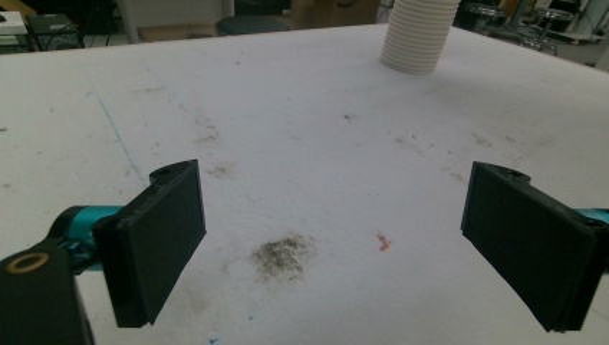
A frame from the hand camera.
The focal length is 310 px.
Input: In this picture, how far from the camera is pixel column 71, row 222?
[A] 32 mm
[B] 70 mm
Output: B
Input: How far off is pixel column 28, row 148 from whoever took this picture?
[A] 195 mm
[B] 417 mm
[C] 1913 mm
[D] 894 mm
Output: A
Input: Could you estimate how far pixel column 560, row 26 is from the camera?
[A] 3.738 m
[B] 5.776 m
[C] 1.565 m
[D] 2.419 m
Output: A
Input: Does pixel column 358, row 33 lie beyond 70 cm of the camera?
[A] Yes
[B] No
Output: B
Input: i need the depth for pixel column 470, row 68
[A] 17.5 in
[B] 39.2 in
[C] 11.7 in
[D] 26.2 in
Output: A
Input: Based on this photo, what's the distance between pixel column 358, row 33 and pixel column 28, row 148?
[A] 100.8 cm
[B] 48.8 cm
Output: B
